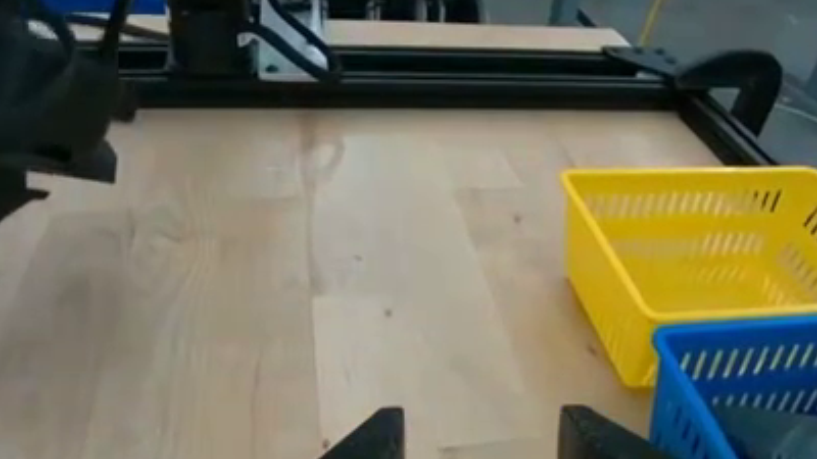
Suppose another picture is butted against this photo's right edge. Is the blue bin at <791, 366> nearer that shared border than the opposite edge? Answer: yes
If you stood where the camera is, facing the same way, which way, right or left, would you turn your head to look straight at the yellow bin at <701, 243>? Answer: right
